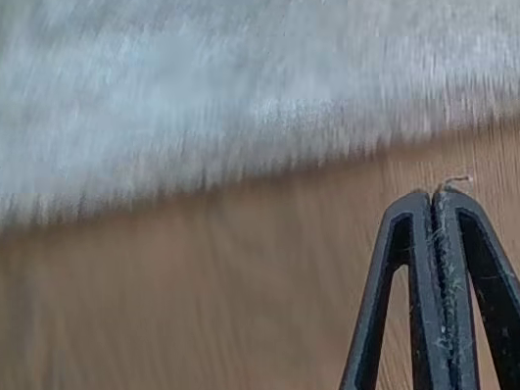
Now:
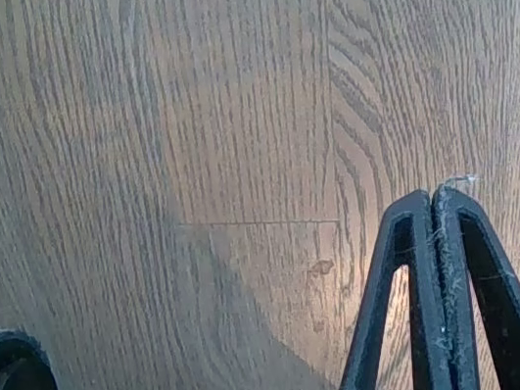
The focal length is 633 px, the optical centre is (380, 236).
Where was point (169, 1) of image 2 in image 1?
[93, 365]
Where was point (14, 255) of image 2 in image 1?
out of view
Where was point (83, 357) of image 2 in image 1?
out of view
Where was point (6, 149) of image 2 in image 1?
out of view
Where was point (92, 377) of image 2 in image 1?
out of view
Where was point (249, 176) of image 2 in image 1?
out of view
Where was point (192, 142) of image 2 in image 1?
out of view
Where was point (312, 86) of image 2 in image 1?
out of view
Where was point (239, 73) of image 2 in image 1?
out of view
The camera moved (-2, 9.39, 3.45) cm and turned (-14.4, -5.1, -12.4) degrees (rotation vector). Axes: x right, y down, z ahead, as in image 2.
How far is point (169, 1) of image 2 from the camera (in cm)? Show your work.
Same point in image 1: (93, 365)
Lens distortion: small
Corrected for the turn = (93, 365) rotated by (14.4, 5.1, 12.4) degrees = (157, 148)
Disparity in y = 148 - 1 = 147 px
Pixels from centre = 148 - 236 = -88 px
Depth = (focal length × move down - pixels from centre × move ahead) / disparity = (633 × 9.39 - (-88) × 3.45) / 147 = (5943.87 - (-303.6)) / 147 = 6247.47 / 147 = 42.5 cm
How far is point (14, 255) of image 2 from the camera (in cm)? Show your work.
Same point in image 1: out of view, so can't triangulate
Depth by eye ≈ 50.5 cm
